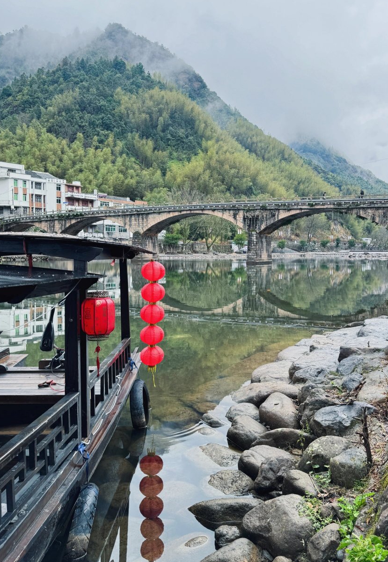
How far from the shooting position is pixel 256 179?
259 feet

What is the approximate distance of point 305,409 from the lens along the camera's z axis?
5.84 meters

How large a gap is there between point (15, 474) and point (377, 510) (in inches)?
96.4

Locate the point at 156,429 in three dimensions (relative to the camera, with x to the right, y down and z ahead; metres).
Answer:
(-0.56, 2.18, 6.81)

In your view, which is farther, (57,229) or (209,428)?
(57,229)

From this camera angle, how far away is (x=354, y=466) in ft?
12.9

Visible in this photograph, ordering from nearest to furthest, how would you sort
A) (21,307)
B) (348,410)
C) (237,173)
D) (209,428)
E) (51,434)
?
(51,434) → (348,410) → (209,428) → (21,307) → (237,173)

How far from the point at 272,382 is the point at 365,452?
142 inches

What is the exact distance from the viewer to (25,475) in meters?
3.21

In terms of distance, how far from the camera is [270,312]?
60.4 ft

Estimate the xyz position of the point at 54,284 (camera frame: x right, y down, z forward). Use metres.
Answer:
(-1.15, 0.03, 3.85)

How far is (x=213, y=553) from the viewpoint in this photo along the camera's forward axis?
375 centimetres

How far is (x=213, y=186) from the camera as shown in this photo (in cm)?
6853

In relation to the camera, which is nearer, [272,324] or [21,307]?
[272,324]

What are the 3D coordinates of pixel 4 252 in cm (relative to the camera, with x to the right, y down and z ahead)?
(-159, -24, 392)

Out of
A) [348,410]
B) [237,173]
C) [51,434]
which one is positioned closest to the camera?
[51,434]

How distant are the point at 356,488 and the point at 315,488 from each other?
34 cm

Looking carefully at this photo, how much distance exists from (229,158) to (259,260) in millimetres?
32188

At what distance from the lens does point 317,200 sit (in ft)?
137

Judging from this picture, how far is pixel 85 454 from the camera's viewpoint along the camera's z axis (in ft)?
14.0

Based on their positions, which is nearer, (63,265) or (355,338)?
(355,338)

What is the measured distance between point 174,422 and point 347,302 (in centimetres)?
1595

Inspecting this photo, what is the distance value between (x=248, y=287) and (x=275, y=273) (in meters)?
10.6
